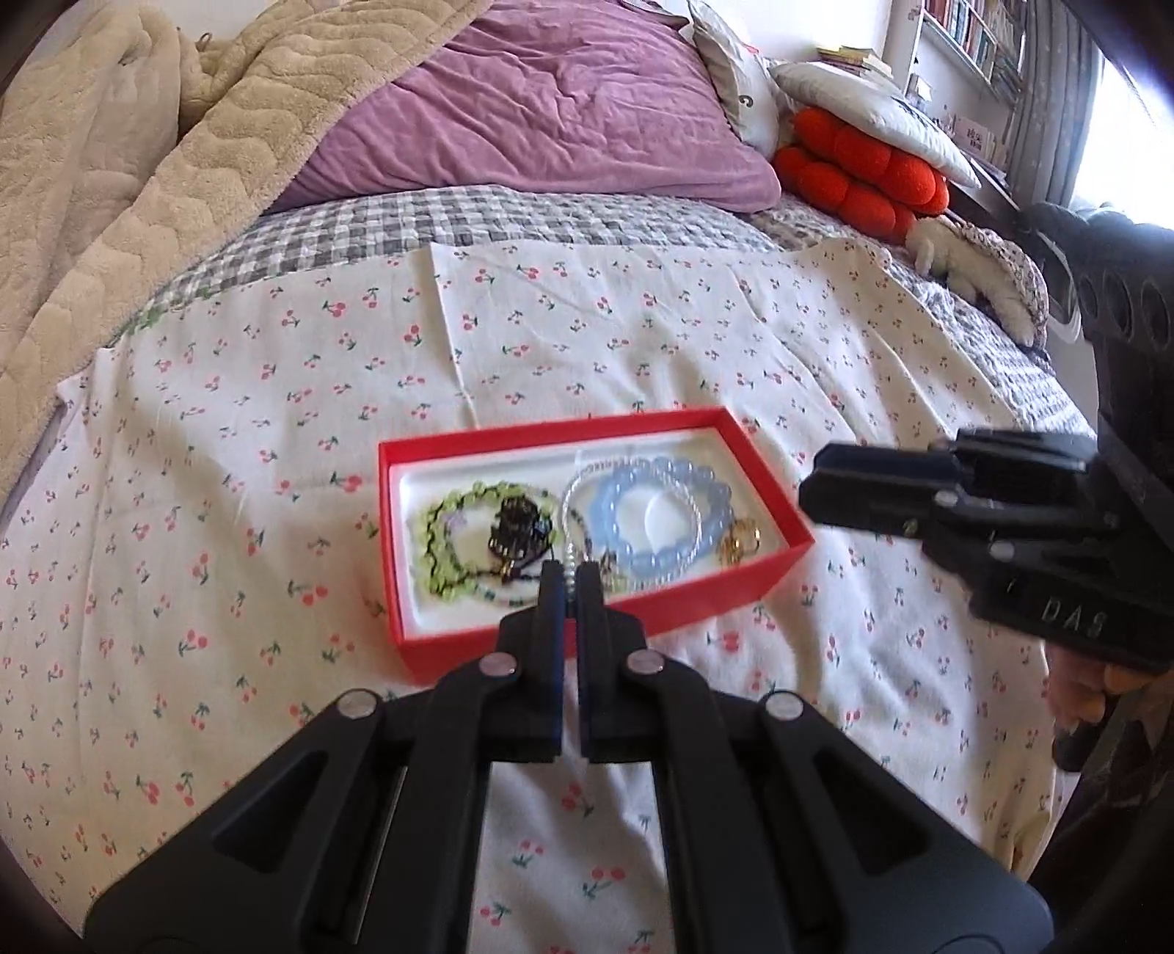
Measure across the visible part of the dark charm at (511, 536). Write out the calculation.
Actual size ≈ 2.5 cm
Endpoints: (491, 553), (541, 512)
Size in the image = √((541 - 491)² + (553 - 512)²) = 65 px
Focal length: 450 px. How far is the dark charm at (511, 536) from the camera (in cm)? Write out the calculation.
Distance from the camera = focal length · actual size / size in the image = 450 · 2.5 / 65 = 17.3 cm
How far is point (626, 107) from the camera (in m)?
0.509
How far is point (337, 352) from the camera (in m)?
0.281
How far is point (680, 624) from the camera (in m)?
0.197
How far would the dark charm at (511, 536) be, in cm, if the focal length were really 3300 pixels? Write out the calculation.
Distance from the camera = focal length · actual size / size in the image = 3300 · 2.5 / 65 = 126.9 cm
